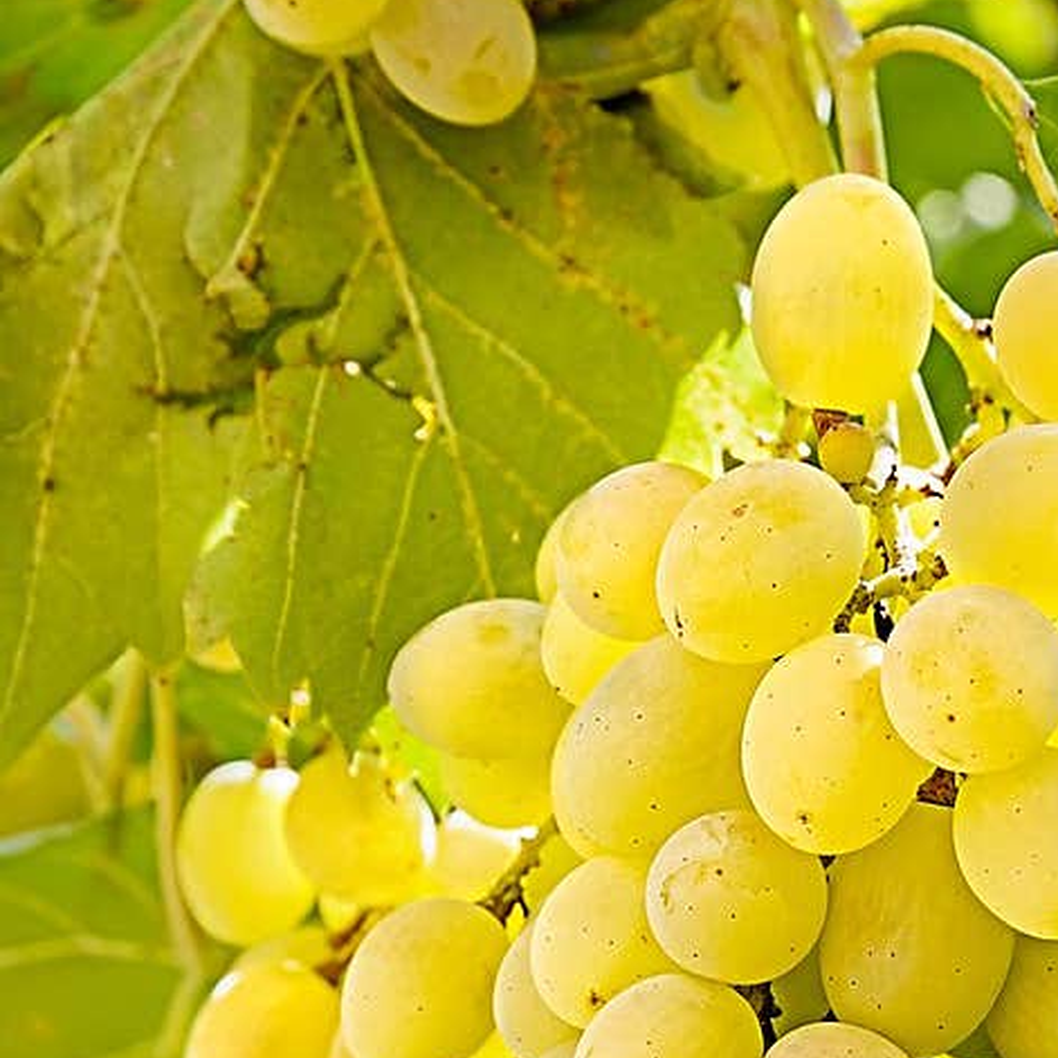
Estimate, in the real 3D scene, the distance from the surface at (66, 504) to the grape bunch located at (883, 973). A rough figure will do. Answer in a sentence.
In the real scene, the surface at (66, 504) and the grape bunch located at (883, 973) are separated by 14 cm, point to point.
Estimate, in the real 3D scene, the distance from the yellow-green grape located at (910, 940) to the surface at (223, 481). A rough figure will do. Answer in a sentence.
In the real scene, the yellow-green grape located at (910, 940) and the surface at (223, 481) are separated by 14 cm, point to point.
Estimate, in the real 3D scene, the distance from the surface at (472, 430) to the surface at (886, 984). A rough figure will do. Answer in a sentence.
In the real scene, the surface at (472, 430) and the surface at (886, 984) are separated by 12 cm, point to point.
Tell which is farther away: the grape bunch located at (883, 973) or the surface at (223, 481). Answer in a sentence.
Of the grape bunch located at (883, 973) and the surface at (223, 481), the more distant from the viewpoint is the surface at (223, 481).
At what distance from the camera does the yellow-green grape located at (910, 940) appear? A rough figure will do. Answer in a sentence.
The z-distance from the camera to the yellow-green grape located at (910, 940) is 45 cm.
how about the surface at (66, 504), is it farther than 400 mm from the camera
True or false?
true
